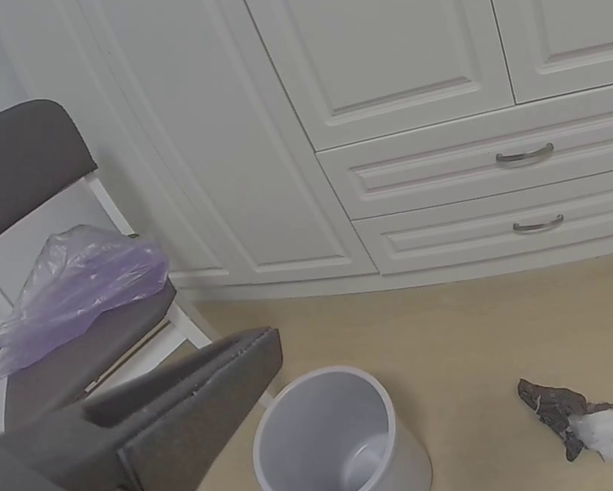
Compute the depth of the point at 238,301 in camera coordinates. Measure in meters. Close to 1.316 meters.
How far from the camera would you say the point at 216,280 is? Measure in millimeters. Approximately 1254 millimeters.
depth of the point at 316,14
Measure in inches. 22.7 inches, roughly.
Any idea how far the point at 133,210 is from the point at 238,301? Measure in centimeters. They're about 41.3 centimeters apart.
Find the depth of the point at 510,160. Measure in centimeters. Maybe 62.9 centimeters.
